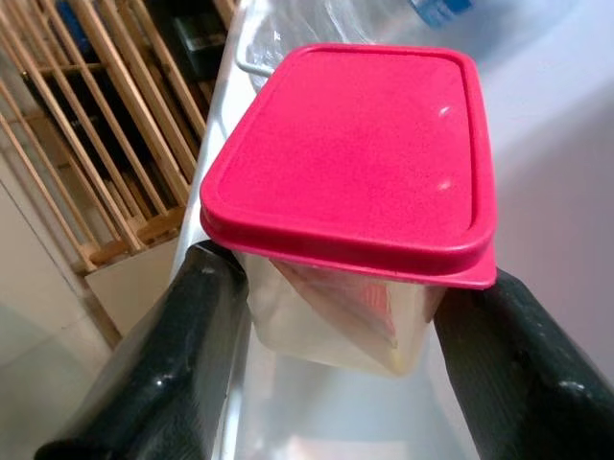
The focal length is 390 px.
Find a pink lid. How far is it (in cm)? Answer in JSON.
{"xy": [355, 167], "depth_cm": 8.7}
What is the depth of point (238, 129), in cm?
9.9
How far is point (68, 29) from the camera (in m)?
0.540
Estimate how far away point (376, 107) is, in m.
0.105
